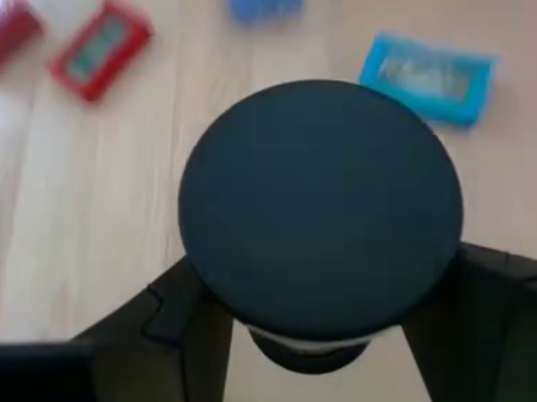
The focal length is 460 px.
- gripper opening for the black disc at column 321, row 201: 5 cm
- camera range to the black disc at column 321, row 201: 7 cm
